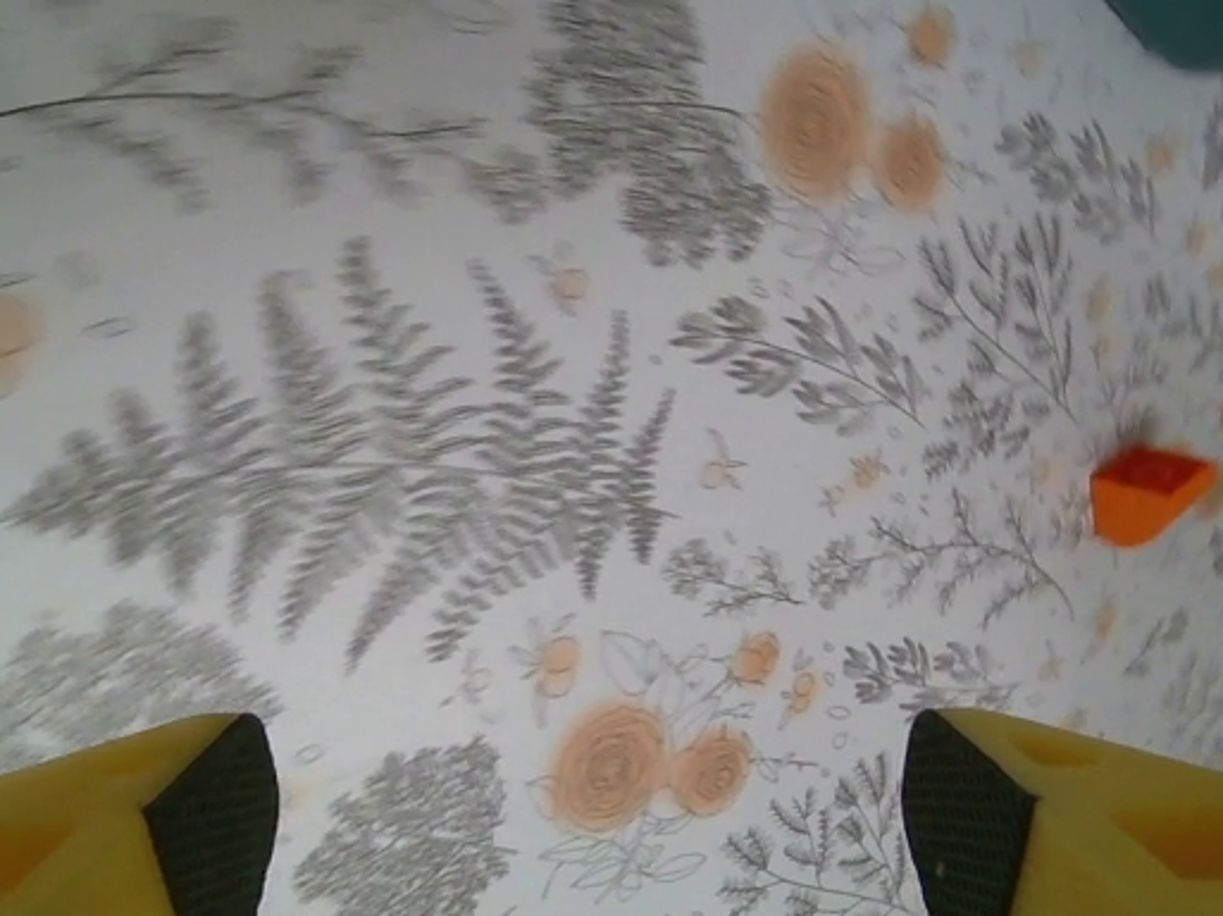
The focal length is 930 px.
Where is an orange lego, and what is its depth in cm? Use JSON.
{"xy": [1147, 485], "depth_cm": 35.9}
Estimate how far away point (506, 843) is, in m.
0.255
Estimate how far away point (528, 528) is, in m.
0.240
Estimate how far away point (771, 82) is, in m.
0.255
